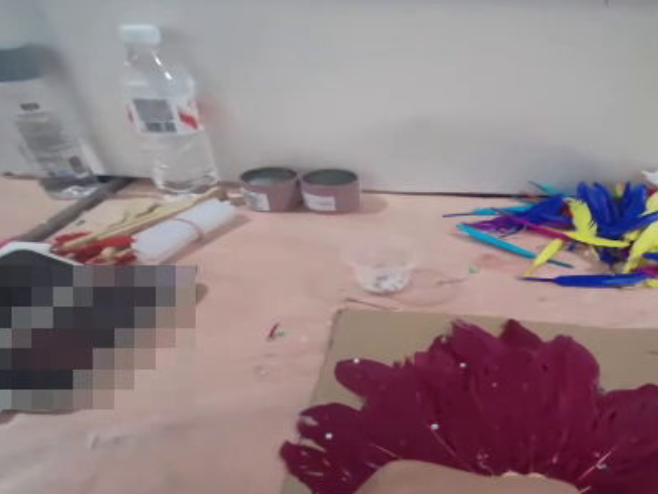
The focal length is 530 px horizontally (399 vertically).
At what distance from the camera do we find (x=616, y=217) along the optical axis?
51.8 centimetres

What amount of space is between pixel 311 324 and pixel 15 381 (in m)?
0.197

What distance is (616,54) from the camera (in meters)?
0.591

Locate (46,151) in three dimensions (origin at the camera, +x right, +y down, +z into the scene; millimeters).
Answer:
(-293, -133, 648)

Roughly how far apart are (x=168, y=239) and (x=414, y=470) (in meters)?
0.430

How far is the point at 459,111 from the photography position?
0.613 m

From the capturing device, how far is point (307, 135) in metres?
0.641

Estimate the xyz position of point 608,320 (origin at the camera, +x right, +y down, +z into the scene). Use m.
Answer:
(0.223, 0.078, 0.384)

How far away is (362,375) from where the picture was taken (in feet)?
1.148

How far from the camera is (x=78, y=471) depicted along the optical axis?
0.307 meters

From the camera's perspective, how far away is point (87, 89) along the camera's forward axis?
63.4 centimetres

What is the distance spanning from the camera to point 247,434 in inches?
12.52

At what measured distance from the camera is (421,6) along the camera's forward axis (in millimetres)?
611

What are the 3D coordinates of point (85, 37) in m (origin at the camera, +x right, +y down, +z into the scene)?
(-0.233, -0.274, 0.606)

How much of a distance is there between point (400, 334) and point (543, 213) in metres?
0.286
